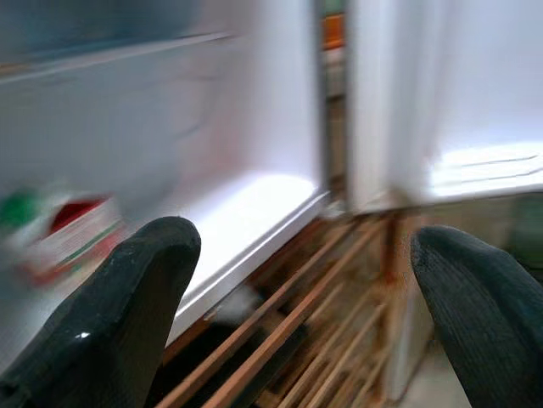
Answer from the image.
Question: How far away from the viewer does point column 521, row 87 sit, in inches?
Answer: 11.5

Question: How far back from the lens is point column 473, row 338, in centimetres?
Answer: 7.2

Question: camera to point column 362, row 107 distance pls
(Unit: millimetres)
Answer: 351

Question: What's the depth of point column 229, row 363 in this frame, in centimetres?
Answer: 29.5

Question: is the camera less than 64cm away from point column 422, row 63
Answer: Yes.

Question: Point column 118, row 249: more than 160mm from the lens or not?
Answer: No.

